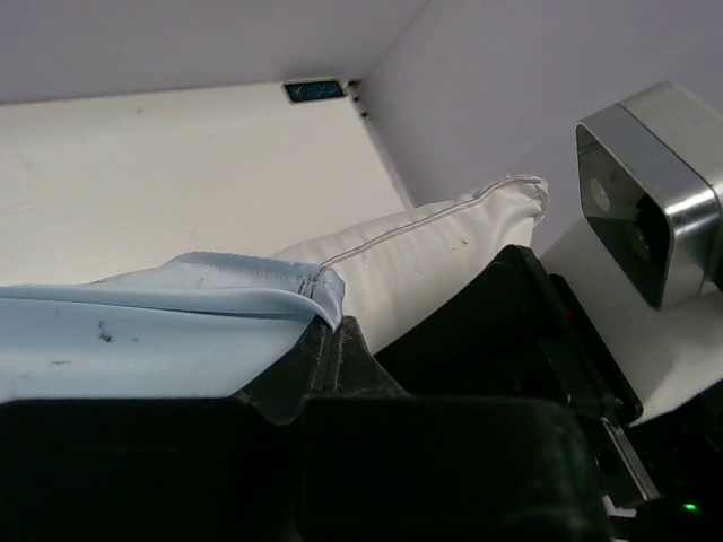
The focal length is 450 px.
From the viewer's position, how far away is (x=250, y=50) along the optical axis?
545mm

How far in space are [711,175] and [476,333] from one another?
6.8 centimetres

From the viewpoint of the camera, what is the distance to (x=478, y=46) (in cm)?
58.7

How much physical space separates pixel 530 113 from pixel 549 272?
0.492m

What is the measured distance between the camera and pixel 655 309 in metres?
0.119

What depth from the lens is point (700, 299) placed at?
113 millimetres

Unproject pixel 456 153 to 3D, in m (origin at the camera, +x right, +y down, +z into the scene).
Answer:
(0.156, -0.183, 0.662)

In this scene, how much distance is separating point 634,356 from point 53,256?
0.470 meters

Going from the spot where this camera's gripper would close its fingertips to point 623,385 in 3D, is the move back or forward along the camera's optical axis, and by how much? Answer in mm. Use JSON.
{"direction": "back", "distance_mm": 29}

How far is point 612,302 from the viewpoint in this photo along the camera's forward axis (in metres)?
0.130

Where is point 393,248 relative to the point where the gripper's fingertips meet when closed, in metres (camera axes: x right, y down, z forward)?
(0.023, -0.028, 0.047)

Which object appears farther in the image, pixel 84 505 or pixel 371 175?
pixel 371 175

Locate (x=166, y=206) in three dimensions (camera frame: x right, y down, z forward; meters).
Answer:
(-0.207, -0.077, 0.491)

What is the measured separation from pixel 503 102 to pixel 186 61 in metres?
0.400

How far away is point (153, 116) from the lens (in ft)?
1.688

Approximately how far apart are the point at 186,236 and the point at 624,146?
46.3 centimetres

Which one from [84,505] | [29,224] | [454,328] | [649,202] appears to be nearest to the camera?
[84,505]

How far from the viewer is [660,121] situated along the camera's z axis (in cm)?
10.2

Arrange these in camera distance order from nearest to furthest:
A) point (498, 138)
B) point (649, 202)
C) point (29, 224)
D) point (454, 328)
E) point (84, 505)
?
point (84, 505) < point (649, 202) < point (454, 328) < point (29, 224) < point (498, 138)

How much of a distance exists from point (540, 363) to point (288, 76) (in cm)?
62.2

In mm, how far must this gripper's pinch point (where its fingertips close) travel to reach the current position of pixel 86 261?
383

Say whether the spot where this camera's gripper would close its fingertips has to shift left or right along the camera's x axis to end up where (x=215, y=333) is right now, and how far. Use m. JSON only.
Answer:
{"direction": "left", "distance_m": 0.046}

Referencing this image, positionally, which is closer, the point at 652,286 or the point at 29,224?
the point at 652,286

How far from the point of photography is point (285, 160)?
1.954 ft

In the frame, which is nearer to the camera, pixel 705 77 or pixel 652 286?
pixel 652 286

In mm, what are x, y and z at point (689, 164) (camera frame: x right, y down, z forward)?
(72, -24, 93)

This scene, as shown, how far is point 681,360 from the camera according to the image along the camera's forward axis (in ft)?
0.373
